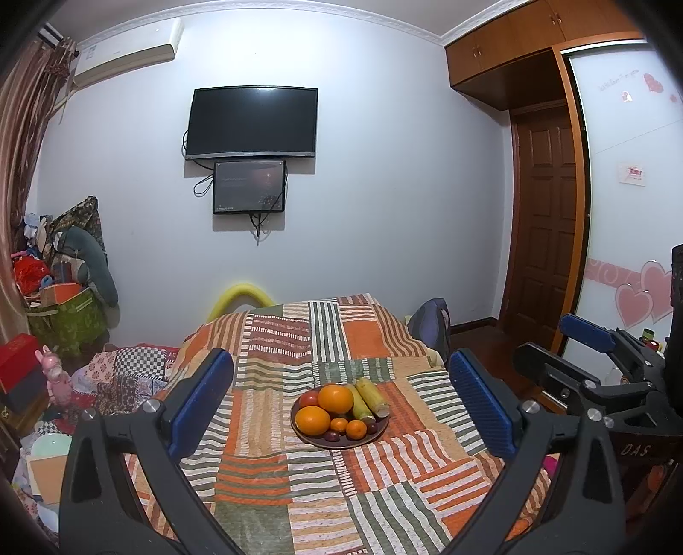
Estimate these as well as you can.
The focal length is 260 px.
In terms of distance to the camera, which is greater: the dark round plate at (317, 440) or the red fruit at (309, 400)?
The red fruit is further.
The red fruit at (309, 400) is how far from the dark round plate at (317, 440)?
Looks like 9 cm.
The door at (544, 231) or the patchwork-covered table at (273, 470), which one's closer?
That's the patchwork-covered table.
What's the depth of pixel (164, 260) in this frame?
About 127 cm.
